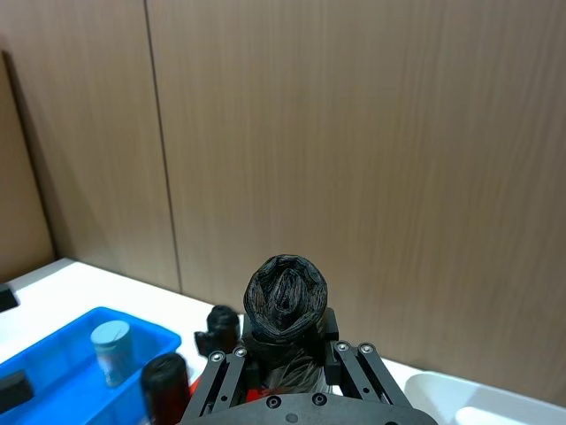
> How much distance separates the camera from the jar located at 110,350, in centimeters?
46.3cm.
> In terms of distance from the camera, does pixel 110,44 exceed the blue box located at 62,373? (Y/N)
Y.
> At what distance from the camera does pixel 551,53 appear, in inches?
13.4in.
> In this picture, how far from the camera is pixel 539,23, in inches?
13.3in.
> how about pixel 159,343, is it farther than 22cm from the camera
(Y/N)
Y.
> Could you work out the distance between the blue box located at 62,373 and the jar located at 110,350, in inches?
4.4in.
